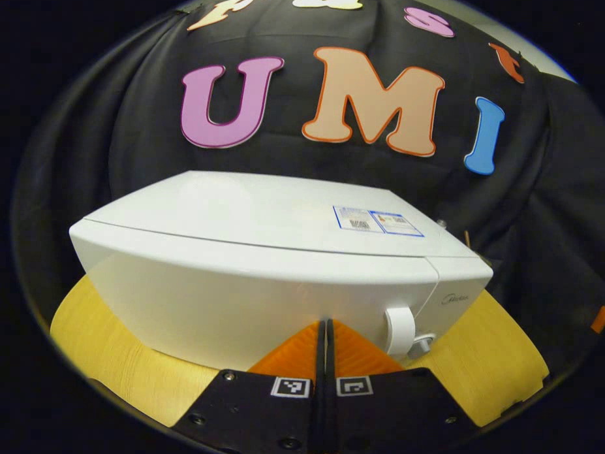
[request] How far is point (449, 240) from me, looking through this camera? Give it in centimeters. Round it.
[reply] Roughly 17 cm
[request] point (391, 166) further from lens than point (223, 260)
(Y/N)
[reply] Y
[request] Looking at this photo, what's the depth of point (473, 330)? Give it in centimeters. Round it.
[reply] Roughly 28 cm
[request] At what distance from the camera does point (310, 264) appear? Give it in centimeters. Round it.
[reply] Roughly 12 cm
